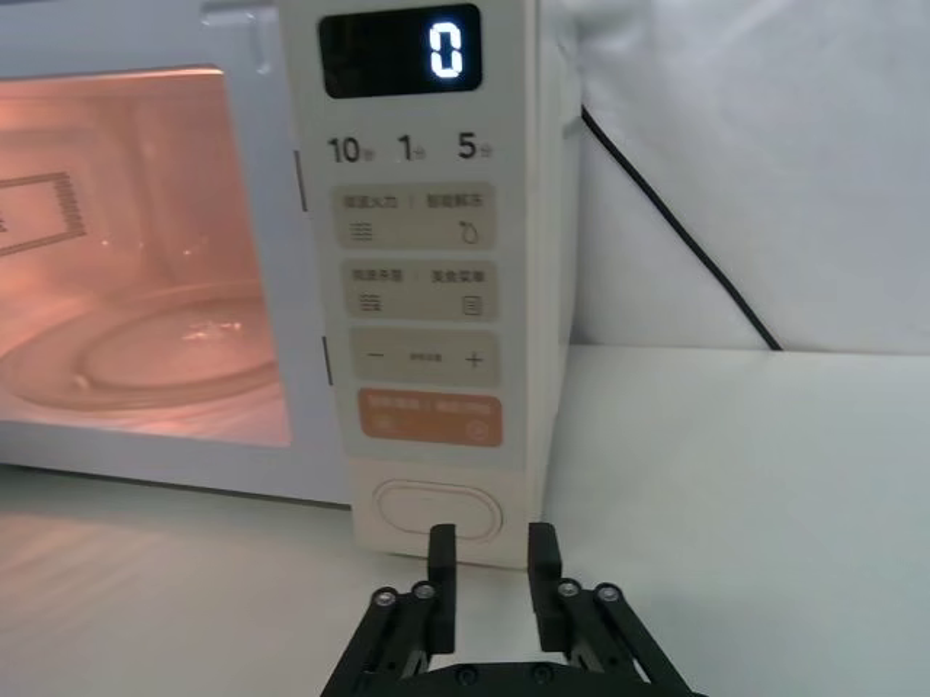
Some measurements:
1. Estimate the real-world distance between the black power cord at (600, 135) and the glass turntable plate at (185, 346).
36.1 centimeters.
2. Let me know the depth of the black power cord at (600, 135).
44.8 centimeters.
